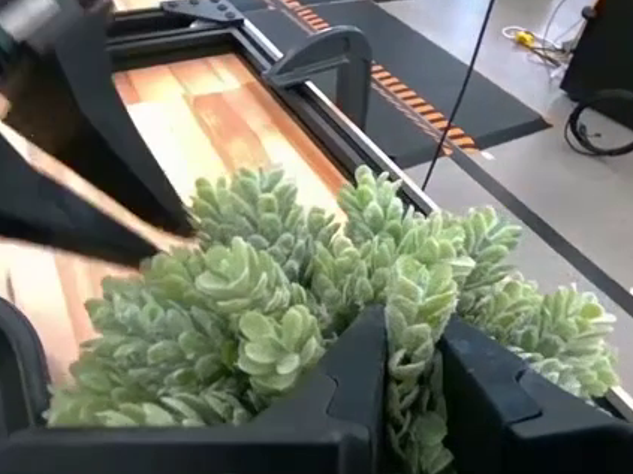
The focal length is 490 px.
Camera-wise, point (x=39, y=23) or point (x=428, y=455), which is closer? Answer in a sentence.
Point (x=428, y=455) is in front.
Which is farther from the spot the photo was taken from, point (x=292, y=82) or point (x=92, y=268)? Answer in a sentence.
Point (x=292, y=82) sits farther back.
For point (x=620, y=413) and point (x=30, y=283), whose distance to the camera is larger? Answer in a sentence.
Point (x=30, y=283) is the farther one.
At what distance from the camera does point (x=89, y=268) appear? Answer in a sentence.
That's 27.3 cm.
